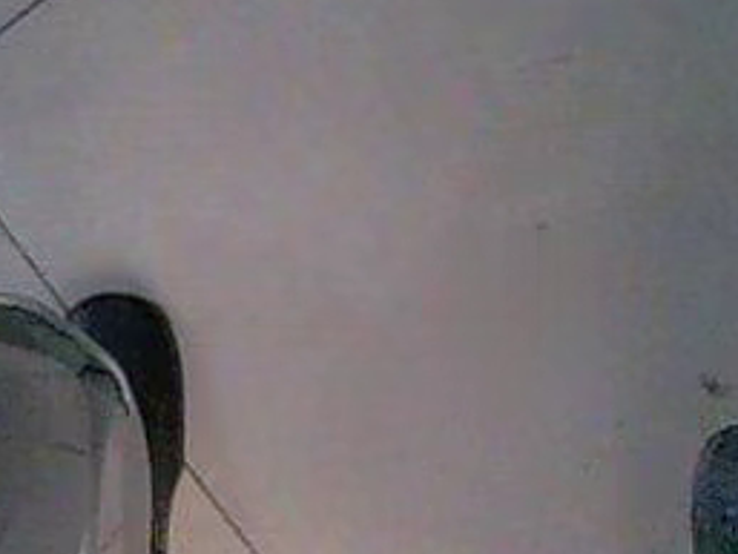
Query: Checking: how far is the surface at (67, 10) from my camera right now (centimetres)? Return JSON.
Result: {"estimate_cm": 57.8}
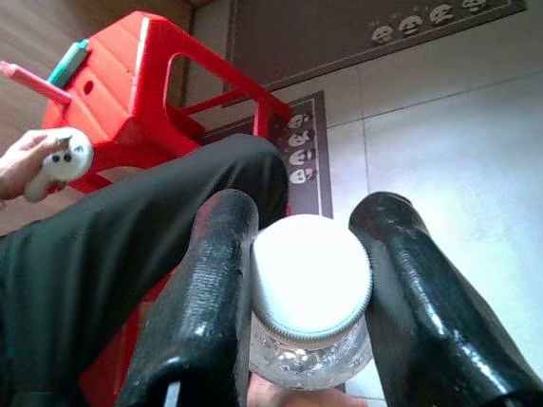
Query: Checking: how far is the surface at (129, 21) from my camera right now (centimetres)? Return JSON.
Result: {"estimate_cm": 70.2}
